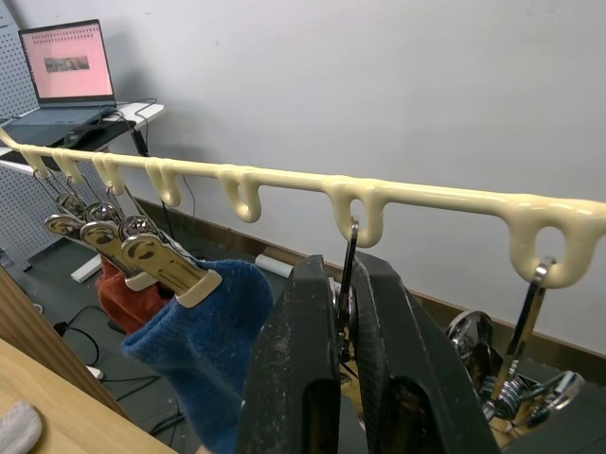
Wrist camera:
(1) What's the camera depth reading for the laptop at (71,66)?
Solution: Approximately 108.9 cm
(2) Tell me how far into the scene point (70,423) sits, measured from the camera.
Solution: Approximately 32.5 cm
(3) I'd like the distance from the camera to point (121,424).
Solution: Approximately 31.8 cm
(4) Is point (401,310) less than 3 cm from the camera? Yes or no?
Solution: No
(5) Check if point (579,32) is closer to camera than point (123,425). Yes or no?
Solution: No
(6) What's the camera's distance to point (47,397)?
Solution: Approximately 34.6 cm
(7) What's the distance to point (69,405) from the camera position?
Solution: Approximately 33.8 cm
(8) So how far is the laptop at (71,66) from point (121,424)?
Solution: Approximately 113.9 cm
